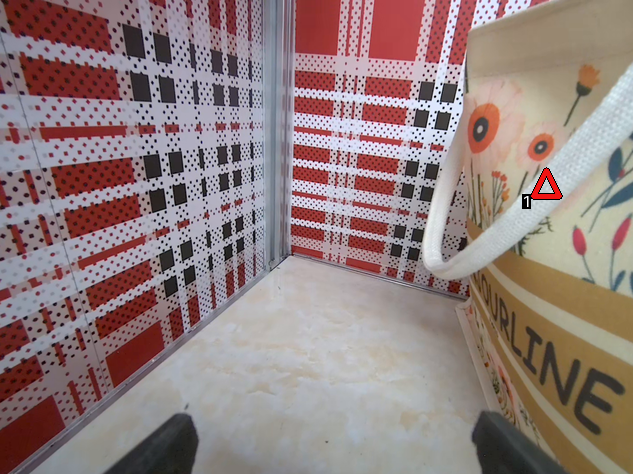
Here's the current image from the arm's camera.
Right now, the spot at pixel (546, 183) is 14.2 centimeters from the gripper tips.
